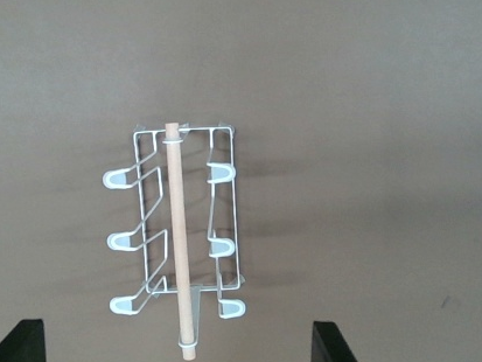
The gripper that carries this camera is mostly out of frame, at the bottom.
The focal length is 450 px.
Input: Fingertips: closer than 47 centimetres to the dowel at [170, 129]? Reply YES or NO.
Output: YES
